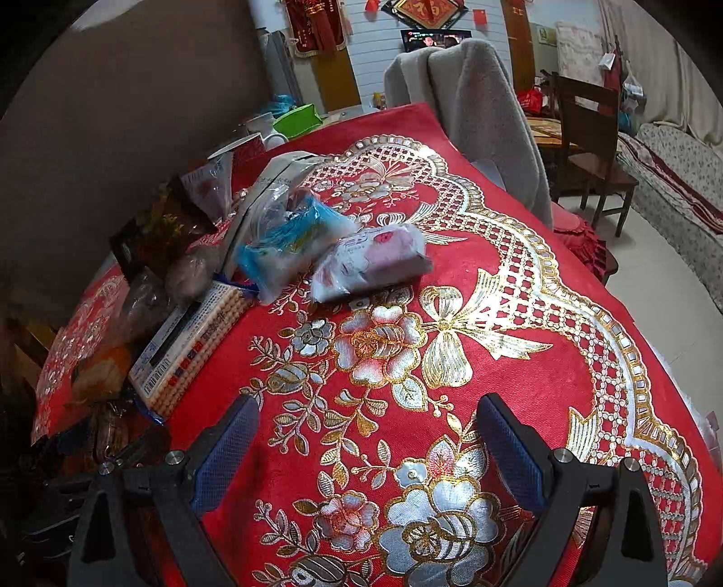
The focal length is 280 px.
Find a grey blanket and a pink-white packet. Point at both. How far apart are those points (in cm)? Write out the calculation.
Grey blanket: at (475, 104), depth ≈ 26.2 cm
Pink-white packet: at (371, 262), depth ≈ 16.3 cm
Difference across the image ≈ 28.8 cm
Depth difference = 26.2 − 16.3 = 9.9 cm
Distance = √(difference across the image² + depth difference²) = √(28.8² + 9.9²) = 30.5 cm
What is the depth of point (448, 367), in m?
0.13
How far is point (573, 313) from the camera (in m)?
0.13
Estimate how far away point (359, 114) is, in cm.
67.8
